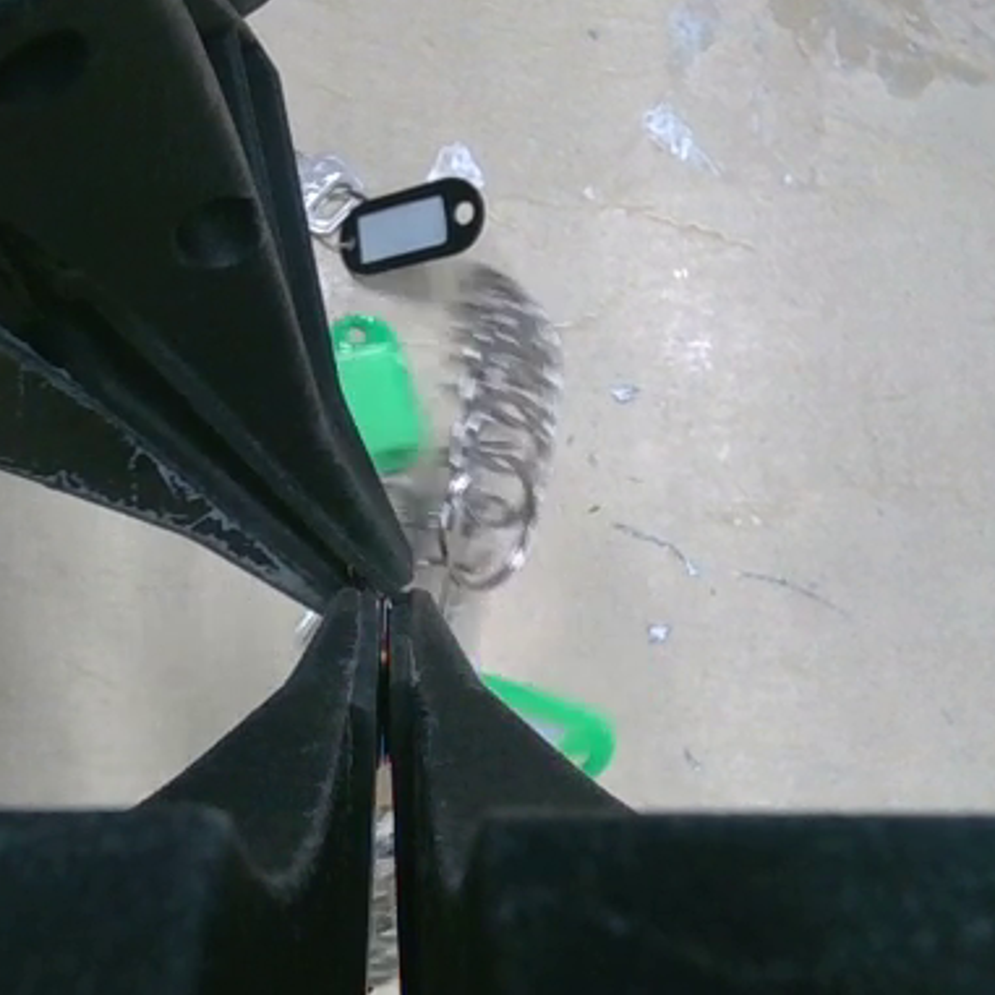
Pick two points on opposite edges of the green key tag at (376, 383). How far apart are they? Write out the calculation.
Actual size ~ 4.7 cm
Edge pixels: (357, 315), (401, 469)
Apparent size = sqrt((401 - 357)**2 + (469 - 315)**2) = 160 px
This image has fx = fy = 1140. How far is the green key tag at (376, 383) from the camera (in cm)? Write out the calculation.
Distance = focal length * actual size / apparent size = 1140 * 4.7 / 160 = 33.5 cm
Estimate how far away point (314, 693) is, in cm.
10.4
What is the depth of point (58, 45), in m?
0.072
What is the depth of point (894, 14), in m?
0.368
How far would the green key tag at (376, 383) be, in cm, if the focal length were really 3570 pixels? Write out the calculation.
Distance = focal length * actual size / apparent size = 3570 * 4.7 / 160 = 104.9 cm
